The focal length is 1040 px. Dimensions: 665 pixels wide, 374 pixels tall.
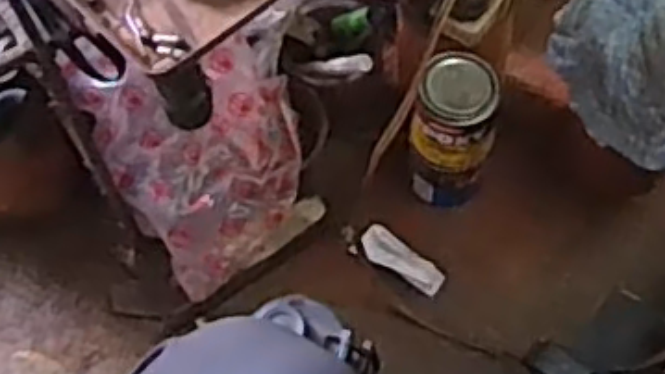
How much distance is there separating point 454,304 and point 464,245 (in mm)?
58

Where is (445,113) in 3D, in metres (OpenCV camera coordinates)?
(0.091, -0.059, 0.835)

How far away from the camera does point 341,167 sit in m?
0.931

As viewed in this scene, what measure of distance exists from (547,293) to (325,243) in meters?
0.200

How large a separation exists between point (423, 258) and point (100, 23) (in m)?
0.406

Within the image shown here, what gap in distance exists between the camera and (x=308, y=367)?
439 mm

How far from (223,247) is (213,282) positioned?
0.097 ft

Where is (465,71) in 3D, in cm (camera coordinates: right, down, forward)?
(10.6, -9.2, 82.2)

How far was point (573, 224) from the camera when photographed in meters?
0.950

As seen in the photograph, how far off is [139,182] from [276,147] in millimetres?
114

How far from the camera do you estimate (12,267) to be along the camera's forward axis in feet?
3.102

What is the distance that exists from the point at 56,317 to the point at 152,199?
16.5 cm

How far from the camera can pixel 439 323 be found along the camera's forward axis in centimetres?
90.8

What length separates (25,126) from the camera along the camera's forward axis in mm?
898

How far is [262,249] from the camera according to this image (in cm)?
89.2

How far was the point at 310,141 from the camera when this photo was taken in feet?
3.008

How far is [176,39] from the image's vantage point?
620mm

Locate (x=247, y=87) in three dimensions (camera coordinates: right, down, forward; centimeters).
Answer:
(-6.9, -8.1, 85.4)
